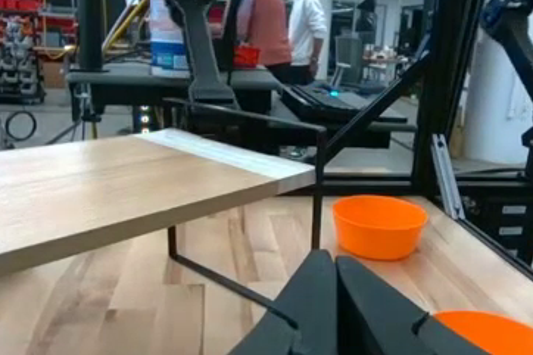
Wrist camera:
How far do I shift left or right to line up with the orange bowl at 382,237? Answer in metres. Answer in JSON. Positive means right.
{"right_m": 0.086}
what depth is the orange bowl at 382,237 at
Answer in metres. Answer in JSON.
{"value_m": 0.537}
